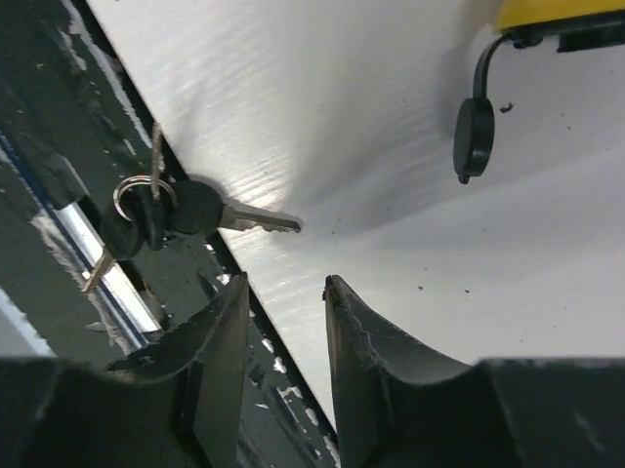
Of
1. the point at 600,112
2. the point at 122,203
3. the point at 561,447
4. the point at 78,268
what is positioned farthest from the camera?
the point at 78,268

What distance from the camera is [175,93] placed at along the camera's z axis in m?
0.148

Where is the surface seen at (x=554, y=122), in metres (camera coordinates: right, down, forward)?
(0.075, -0.035, 0.135)

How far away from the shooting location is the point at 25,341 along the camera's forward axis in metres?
0.211

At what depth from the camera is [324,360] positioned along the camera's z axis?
0.622 ft

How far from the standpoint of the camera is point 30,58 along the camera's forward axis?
0.489ft

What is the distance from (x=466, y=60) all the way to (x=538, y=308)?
96 millimetres

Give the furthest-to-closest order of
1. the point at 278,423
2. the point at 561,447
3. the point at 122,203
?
the point at 278,423 > the point at 122,203 > the point at 561,447

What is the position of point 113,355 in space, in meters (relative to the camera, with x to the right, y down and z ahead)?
(-0.099, 0.060, 0.203)

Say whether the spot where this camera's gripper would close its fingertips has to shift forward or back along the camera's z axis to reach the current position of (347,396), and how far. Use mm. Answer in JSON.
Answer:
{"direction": "back", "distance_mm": 57}

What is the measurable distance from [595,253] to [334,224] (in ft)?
0.300

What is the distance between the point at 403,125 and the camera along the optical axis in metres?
0.142

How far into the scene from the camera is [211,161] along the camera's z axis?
0.516 ft

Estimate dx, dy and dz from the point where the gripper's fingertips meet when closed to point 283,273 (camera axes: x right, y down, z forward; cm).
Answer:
(-0.3, -0.1, 2.4)

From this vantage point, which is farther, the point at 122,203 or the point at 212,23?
the point at 122,203

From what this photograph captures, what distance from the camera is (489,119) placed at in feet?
0.387

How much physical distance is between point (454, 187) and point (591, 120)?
44 millimetres

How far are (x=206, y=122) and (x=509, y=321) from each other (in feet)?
0.452

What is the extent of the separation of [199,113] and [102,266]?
3.24 inches

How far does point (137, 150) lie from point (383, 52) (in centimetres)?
9.6

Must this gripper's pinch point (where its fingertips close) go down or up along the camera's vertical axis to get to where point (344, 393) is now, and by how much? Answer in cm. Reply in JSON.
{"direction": "down", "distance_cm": 1.9}

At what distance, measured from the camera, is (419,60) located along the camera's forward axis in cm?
13.3

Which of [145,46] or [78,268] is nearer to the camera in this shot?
[145,46]

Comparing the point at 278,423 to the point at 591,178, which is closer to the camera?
the point at 591,178

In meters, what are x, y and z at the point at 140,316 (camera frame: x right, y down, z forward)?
(-0.081, 0.039, 0.194)

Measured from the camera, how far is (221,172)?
159 mm

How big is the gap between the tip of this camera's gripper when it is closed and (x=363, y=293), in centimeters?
3.8
